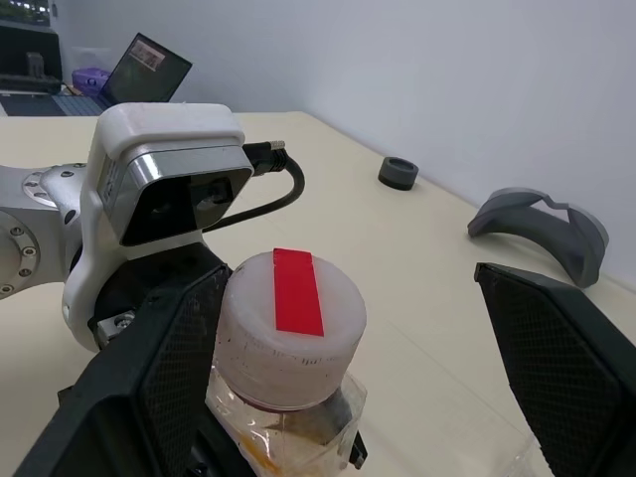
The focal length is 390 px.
Operator: From where the camera is, is the point at 346,328 the more distant one compared to the point at 211,179? Write 1 for yes and 0 for no.
Robot: 0
Operator: Which of the white cap seen at 288,366 or the point at 414,162 is the shorter distance from the camera?
Robot: white cap seen at 288,366
Operator: Less than 7.3 centimetres from the camera: is that where the point at 248,372 is? Write 1 for yes and 0 for no.
Robot: 0
Operator: Out of the point at 393,330 and the point at 595,416, which one is the farther away?
Robot: point at 393,330
Operator: How much distance separates the camera from the point at 320,298, in cm? Digits only.
Robot: 11.1
Operator: I'd like to know the distance between the white cap seen at 288,366 and the point at 393,330. (in cm) Digits only.
Robot: 29.2
